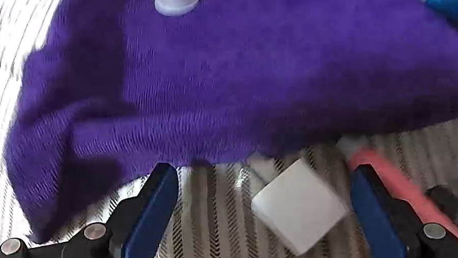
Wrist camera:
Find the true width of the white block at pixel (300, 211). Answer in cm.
2.7 cm
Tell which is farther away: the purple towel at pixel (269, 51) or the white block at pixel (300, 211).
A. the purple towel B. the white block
A. the purple towel
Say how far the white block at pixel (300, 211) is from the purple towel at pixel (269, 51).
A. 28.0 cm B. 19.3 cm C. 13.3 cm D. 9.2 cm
D. 9.2 cm
